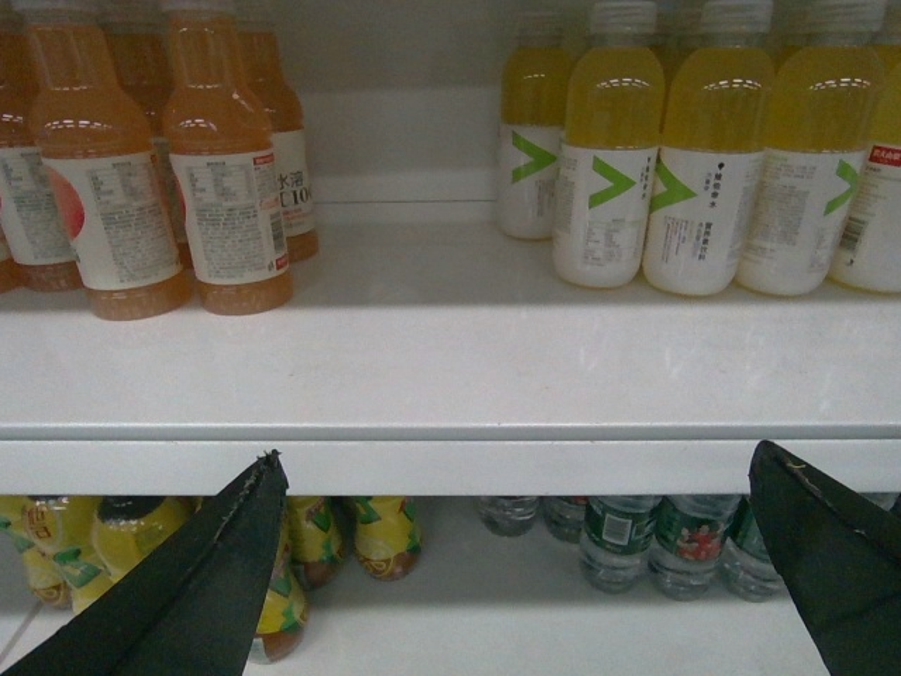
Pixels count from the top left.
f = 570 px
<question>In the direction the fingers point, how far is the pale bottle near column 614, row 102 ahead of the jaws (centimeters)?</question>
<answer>31.9 cm</answer>
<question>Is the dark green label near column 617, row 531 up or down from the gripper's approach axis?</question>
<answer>down</answer>
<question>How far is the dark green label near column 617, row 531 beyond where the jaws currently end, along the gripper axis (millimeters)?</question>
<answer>270 mm</answer>
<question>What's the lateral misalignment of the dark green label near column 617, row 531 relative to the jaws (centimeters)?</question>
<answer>right 12.9 cm</answer>
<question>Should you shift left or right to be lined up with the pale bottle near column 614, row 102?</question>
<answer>right</answer>
